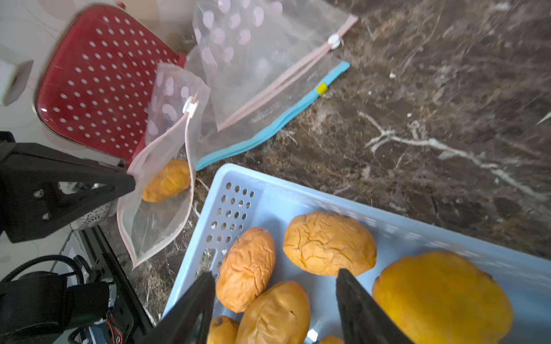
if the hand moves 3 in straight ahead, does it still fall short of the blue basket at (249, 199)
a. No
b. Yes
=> b
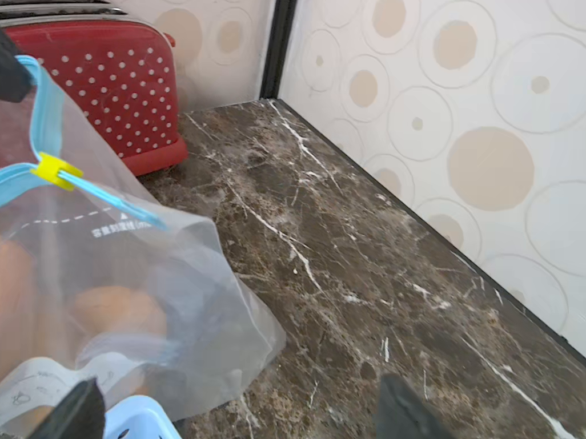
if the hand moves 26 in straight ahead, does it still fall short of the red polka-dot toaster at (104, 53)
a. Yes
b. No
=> b
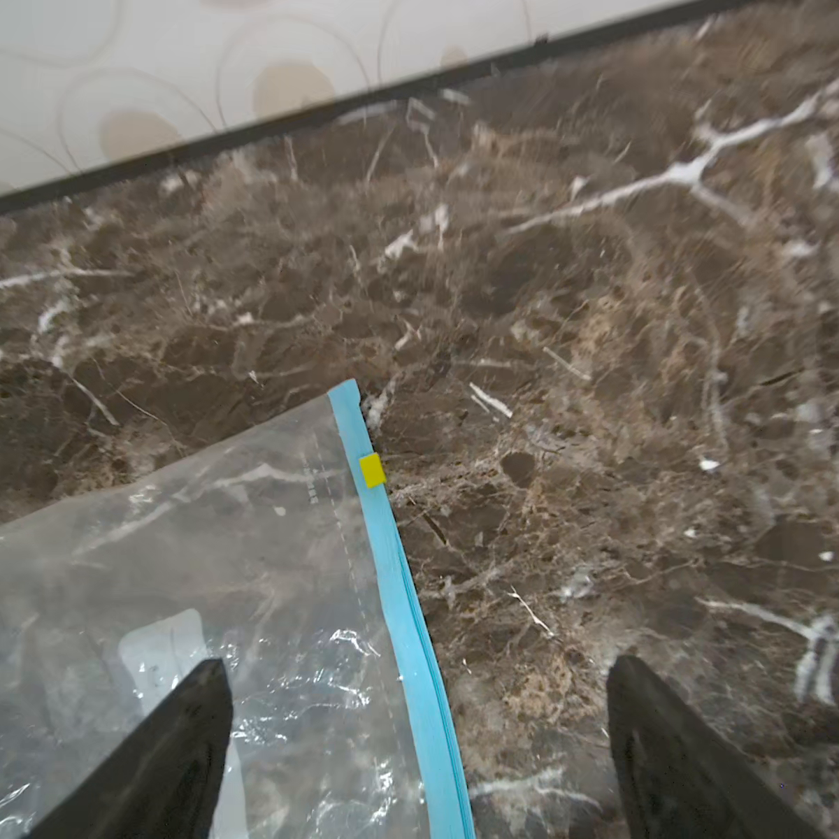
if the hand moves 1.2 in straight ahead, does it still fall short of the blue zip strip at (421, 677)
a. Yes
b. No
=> a
